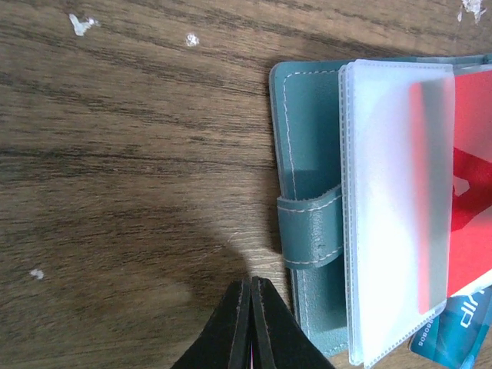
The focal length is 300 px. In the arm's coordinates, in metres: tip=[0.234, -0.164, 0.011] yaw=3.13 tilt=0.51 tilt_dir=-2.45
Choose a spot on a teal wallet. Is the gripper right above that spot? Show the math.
Teal wallet: pixel (303, 86)
Spot straight below the gripper: (246, 291)
Error right in the picture ≈ 0.017 m
Error up in the picture ≈ 0.065 m
Picture right, in the arm's axes = (cos(yaw), sin(yaw)) = (cos(3.13), sin(3.13)) = (-1.000, 0.012)
Picture up, in the arm's axes = (-sin(yaw), cos(yaw)) = (-0.012, -1.000)
Move = error right × picture right + error up × picture up = 0.017 × (-1.000, 0.012) + 0.065 × (-0.012, -1.000) = (-0.018, -0.065) m
New position = tip + move = (0.234, -0.164) + (-0.018, -0.065) = (0.216, -0.229) m
Distance to move = √((-0.018)² + (-0.065)²) = 0.067 m
Lined up (within 0.02 m)? 0.067 ≥ 0.02, so no
